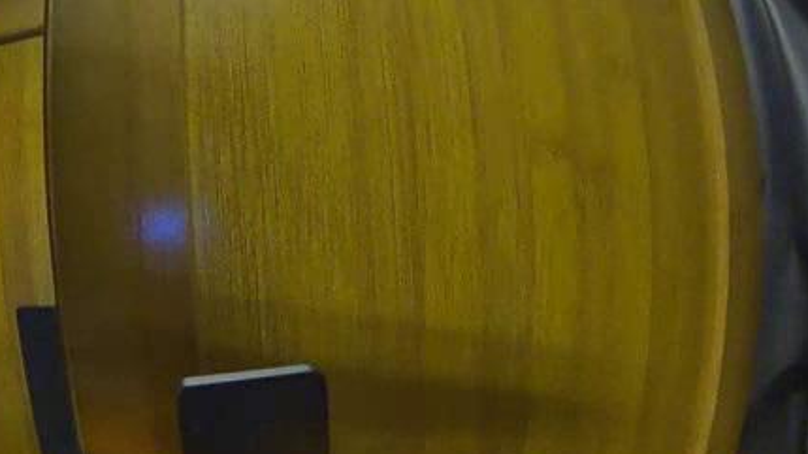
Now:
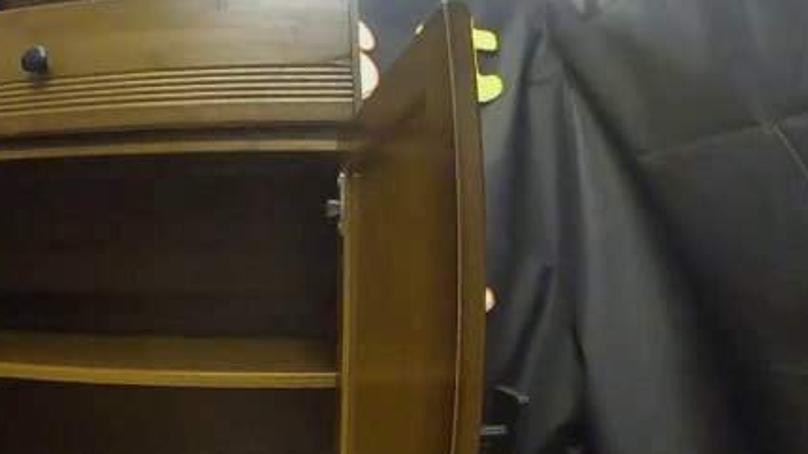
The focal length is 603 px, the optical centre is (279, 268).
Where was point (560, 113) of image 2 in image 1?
[750, 0]
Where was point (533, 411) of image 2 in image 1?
[761, 351]
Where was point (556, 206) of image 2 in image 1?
[763, 99]
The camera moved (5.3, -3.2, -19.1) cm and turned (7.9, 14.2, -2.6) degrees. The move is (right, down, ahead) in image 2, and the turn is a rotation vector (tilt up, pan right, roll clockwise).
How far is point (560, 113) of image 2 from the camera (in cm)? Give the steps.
Same point in image 1: (750, 0)
Lens distortion: too large to triangulate
Estimated depth ≈ 121.7 cm
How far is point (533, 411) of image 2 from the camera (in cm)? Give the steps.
Same point in image 1: (761, 351)
Lens distortion: too large to triangulate
Estimated depth ≈ 108.6 cm
